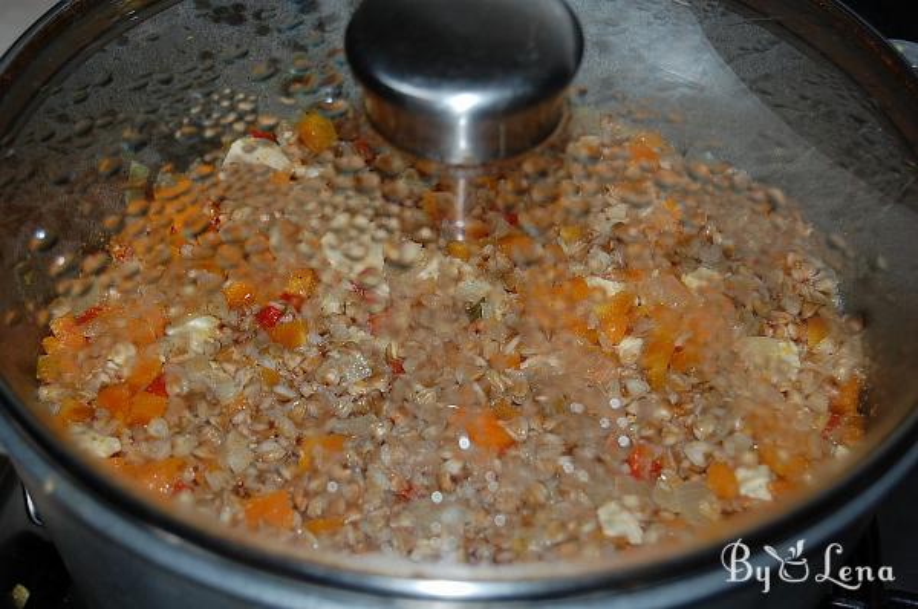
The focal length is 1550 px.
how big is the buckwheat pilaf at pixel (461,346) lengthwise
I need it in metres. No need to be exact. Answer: I make the buckwheat pilaf at pixel (461,346) about 0.21 m.
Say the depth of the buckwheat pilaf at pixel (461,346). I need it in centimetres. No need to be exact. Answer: The camera is 41 cm from the buckwheat pilaf at pixel (461,346).
